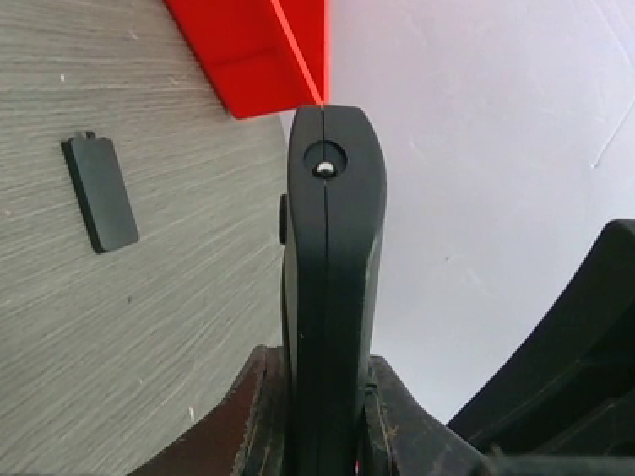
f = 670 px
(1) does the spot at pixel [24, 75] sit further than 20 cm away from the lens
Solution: yes
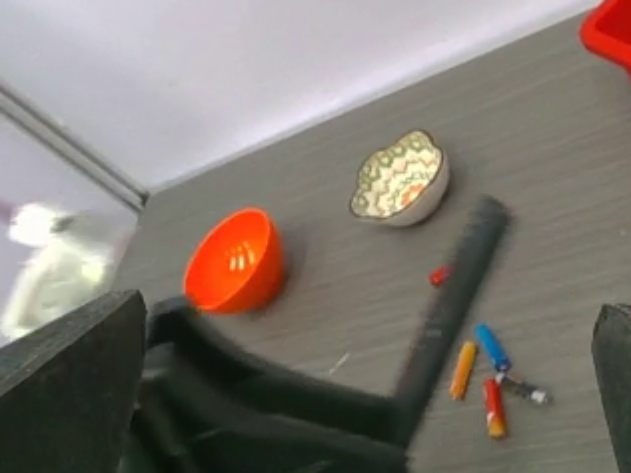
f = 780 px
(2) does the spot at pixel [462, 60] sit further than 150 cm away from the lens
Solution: no
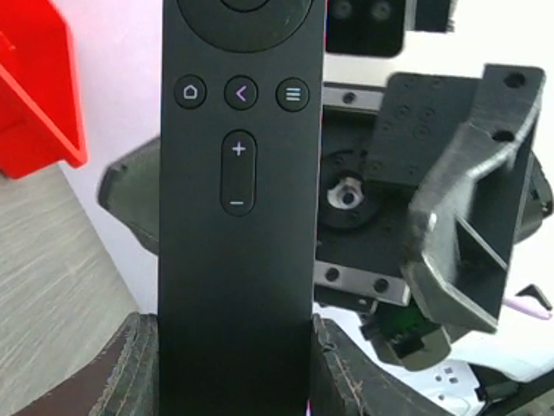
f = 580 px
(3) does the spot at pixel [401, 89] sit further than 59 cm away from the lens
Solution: no
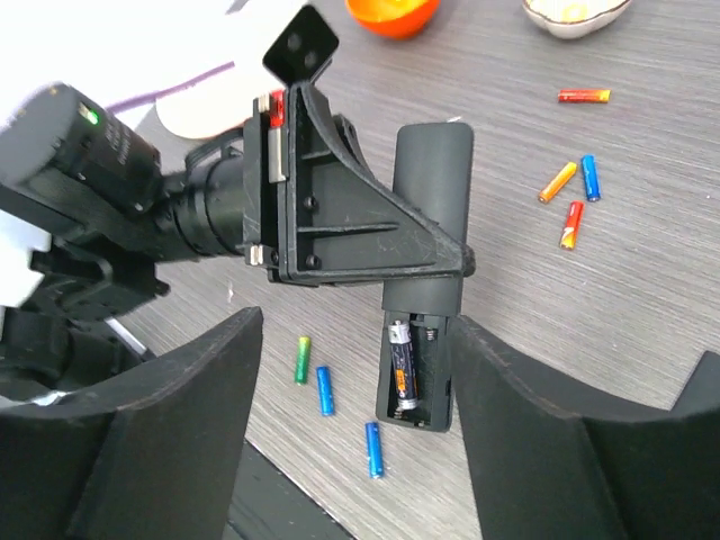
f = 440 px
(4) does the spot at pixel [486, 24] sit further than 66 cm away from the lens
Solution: no
